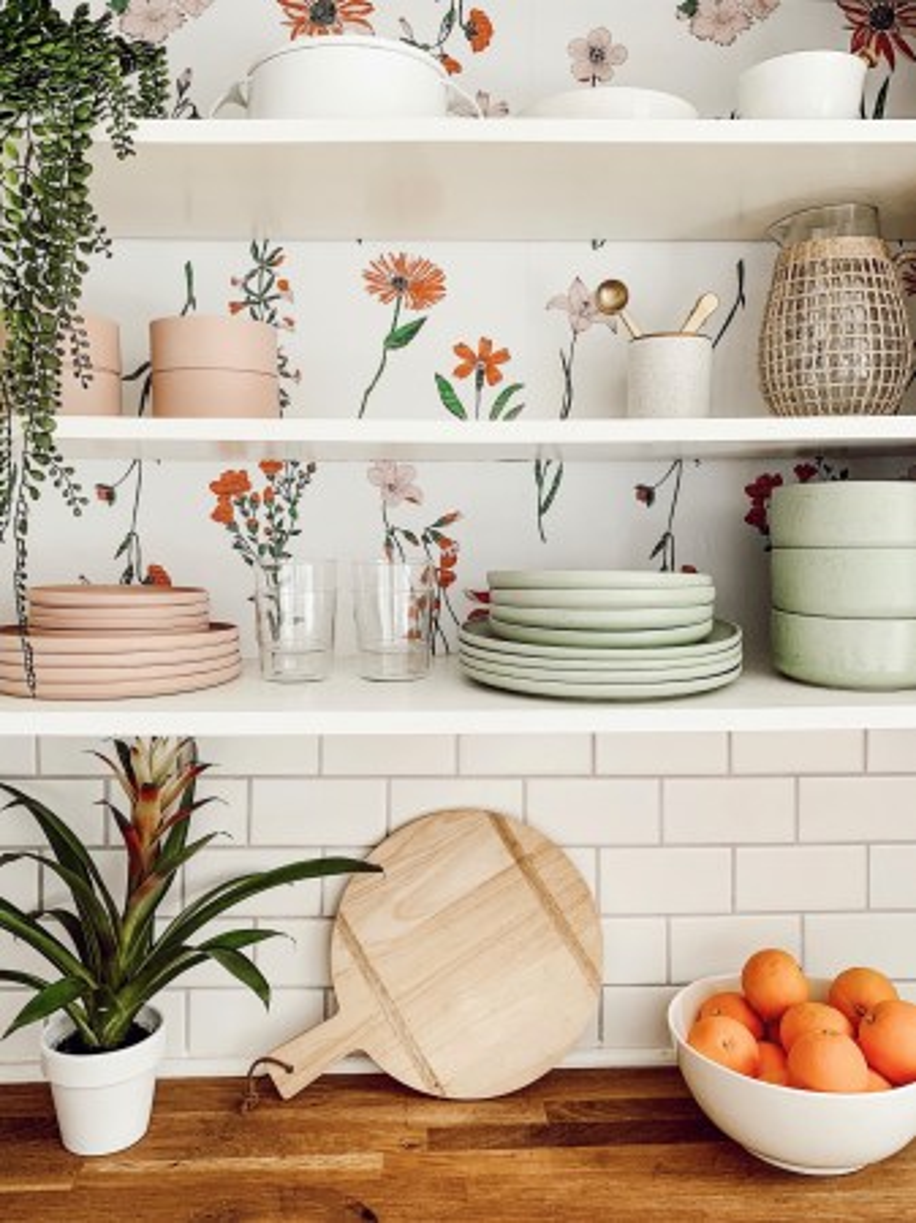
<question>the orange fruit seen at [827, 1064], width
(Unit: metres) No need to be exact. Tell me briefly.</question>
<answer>The span of the orange fruit seen at [827, 1064] from edge to edge is 0.07 metres.</answer>
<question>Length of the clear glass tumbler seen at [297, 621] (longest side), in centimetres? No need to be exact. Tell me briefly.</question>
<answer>The estimate for the length of the clear glass tumbler seen at [297, 621] is 12 centimetres.</answer>
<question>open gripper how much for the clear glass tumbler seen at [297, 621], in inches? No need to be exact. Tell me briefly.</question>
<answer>In reality, the clear glass tumbler seen at [297, 621] is 3 inches wide.</answer>
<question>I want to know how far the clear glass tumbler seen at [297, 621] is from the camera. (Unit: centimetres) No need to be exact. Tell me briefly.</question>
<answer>The range from the camera to the clear glass tumbler seen at [297, 621] is 166 centimetres.</answer>
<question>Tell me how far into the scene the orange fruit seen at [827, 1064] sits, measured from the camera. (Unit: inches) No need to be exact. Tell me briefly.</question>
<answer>The z-distance from the camera to the orange fruit seen at [827, 1064] is 62 inches.</answer>
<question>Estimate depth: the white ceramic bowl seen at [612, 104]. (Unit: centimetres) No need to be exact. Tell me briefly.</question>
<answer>The depth of the white ceramic bowl seen at [612, 104] is 154 centimetres.</answer>
